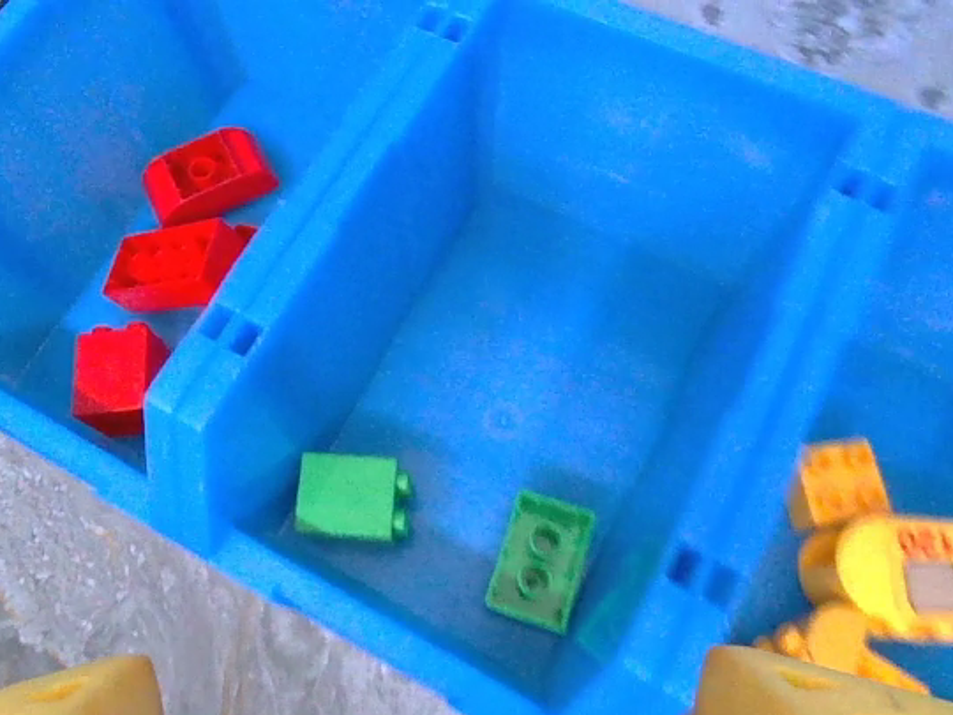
Considering only the image's vertical axis, the way the green lego near (539, 572) lies from the blue tray near (586, 255) is down.
For the orange-yellow brick near (837, 486) to be centred across the width of the image, it must move to the left.
The vertical direction in the picture that takes the blue tray near (586, 255) to the orange-yellow brick near (837, 486) is down.
The horizontal direction the green lego near (539, 572) must move in the image to reach the orange-yellow brick near (837, 486) is right.
With respect to the orange-yellow brick near (837, 486), the blue tray near (586, 255) is positioned to the left in the frame.
